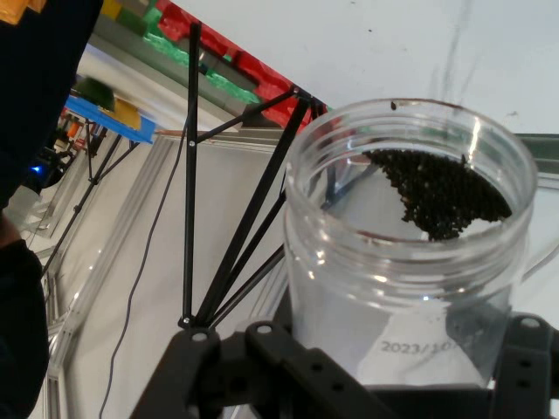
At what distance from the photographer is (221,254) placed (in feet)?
5.074

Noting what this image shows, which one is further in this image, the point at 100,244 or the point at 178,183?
the point at 100,244

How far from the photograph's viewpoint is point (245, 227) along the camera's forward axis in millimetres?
860

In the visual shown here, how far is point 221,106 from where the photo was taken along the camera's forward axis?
3.996ft

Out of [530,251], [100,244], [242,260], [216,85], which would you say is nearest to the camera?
[530,251]

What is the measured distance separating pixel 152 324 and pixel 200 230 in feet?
1.167

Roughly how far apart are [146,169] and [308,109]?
1826 mm

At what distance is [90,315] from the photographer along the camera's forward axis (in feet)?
7.910

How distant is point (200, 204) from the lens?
183.8 centimetres

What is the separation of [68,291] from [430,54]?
2.644 meters

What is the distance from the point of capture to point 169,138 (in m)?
2.537

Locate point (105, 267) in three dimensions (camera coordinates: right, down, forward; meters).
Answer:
(-0.836, 0.278, 2.553)

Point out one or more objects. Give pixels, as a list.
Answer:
- jar (402, 252)
- dark granules (440, 192)

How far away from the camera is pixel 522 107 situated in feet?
1.572

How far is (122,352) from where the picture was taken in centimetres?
188.5

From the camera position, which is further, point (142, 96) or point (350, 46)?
point (142, 96)

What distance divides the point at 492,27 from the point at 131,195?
2.372m

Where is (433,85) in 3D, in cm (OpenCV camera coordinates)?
(15.2, -12.2, 52.3)
